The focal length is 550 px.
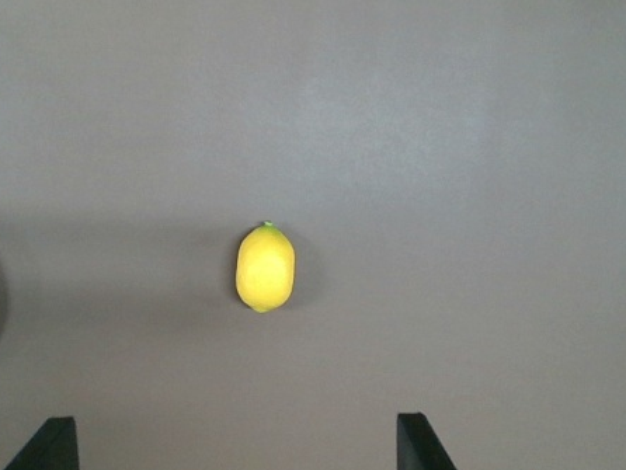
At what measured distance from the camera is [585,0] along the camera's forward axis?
23.14 inches

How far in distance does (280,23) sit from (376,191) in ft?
0.677

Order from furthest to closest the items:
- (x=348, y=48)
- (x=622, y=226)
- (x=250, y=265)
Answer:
(x=622, y=226) > (x=348, y=48) > (x=250, y=265)

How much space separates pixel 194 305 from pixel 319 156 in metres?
0.212

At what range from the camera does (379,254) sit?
1.978ft

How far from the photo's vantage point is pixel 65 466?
13.7 centimetres

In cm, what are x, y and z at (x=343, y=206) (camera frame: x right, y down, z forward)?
(3.2, -3.1, 59.4)

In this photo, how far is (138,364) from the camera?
0.596 m

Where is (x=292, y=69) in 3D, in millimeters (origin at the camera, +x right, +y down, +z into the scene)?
(-22, -176, 572)

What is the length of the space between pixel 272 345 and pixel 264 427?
9.6 centimetres

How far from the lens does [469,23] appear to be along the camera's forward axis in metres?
0.581

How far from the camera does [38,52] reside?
1.802 ft

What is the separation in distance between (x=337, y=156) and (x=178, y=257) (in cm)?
20.4

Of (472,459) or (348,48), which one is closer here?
(348,48)

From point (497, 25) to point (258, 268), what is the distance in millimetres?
360

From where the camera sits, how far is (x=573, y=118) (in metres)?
0.602

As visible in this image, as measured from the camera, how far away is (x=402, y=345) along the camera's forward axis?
61.7 cm

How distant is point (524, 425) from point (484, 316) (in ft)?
0.452

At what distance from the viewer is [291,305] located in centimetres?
60.2

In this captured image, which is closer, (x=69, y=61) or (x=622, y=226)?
(x=69, y=61)

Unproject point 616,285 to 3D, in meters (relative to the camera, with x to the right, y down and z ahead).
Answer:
(0.337, 0.056, 0.628)

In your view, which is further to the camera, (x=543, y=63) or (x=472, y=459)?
(x=472, y=459)

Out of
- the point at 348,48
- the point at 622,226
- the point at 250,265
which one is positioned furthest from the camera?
the point at 622,226
